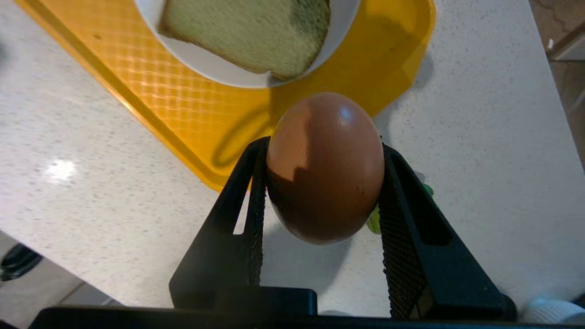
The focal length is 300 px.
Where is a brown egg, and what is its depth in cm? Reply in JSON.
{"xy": [326, 153], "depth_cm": 8.8}
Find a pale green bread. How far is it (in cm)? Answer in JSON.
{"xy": [265, 33], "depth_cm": 25.6}
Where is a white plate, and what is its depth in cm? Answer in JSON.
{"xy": [206, 63], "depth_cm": 27.9}
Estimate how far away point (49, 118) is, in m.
0.276
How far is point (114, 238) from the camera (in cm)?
33.2
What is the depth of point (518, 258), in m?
0.482
